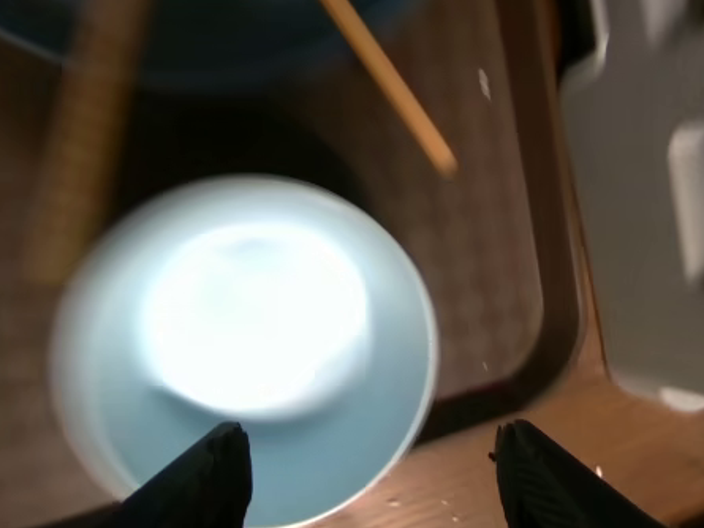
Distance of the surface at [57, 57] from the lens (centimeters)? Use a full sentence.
In camera coordinates, the surface at [57, 57] has a depth of 14.7cm.
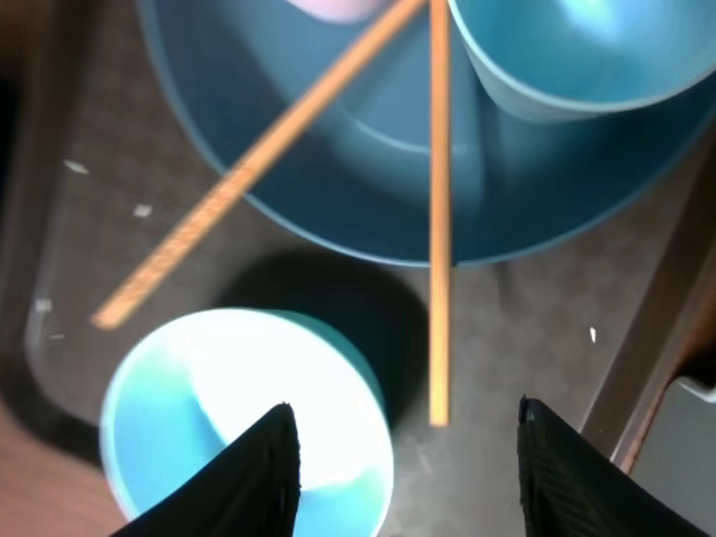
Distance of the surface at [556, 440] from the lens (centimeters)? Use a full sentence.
In camera coordinates, the surface at [556, 440] has a depth of 7.3cm.
